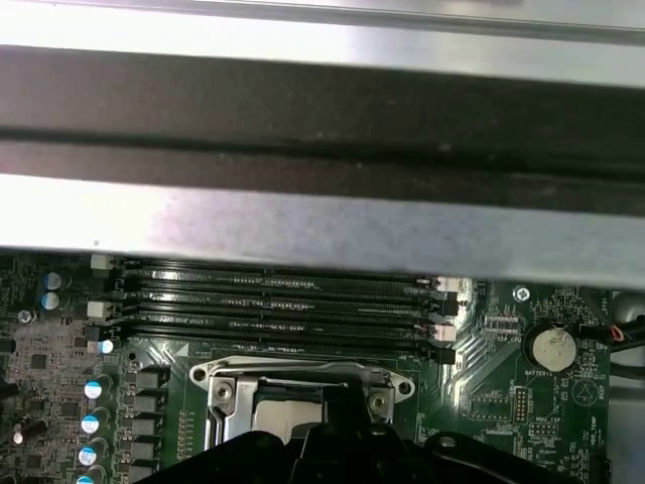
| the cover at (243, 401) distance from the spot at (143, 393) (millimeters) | 46 |
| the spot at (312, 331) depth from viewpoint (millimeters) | 182 |
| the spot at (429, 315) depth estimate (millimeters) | 176 |
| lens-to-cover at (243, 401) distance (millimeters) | 176 |
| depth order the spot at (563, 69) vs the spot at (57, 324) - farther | spot at (563, 69) |
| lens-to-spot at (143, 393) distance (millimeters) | 178 |
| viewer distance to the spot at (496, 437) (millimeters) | 183 |
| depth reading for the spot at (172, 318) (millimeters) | 182 |
